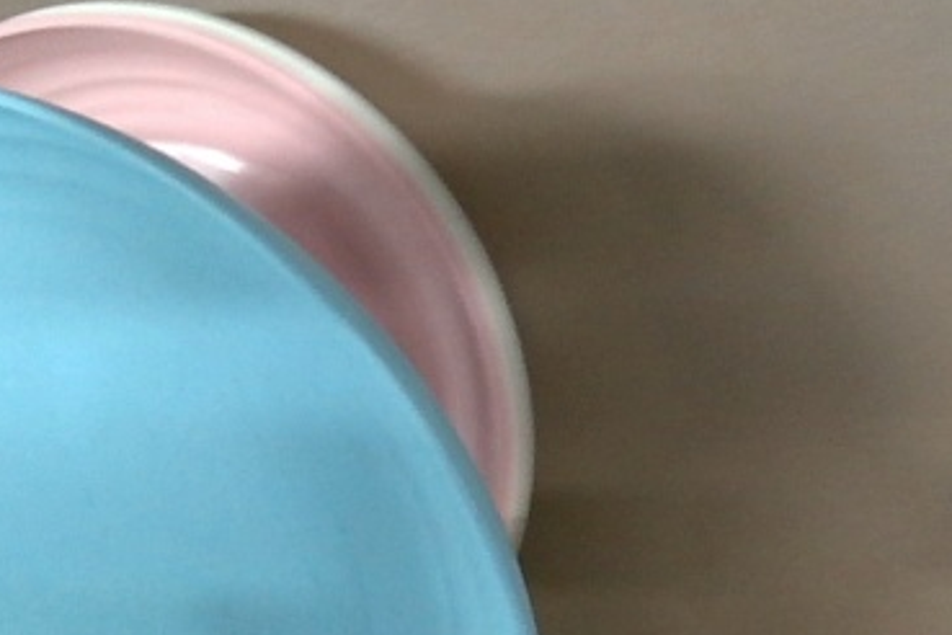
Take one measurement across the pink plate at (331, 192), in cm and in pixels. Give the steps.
Physical size ≈ 14.1 cm
Edges: (43, 10), (528, 390)
Size in the image = √((528 - 43)² + (390 - 10)²) = 616 px
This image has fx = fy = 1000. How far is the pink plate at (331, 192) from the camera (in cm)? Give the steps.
Distance = focal length · physical size / size in the image = 1000 · 14.1 / 616 = 22.9 cm
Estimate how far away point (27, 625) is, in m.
0.195
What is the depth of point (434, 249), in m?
0.230
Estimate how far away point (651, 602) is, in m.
0.267
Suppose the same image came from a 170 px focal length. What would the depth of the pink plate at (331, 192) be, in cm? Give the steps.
Distance = focal length · physical size / size in the image = 170 · 14.1 / 616 = 3.9 cm
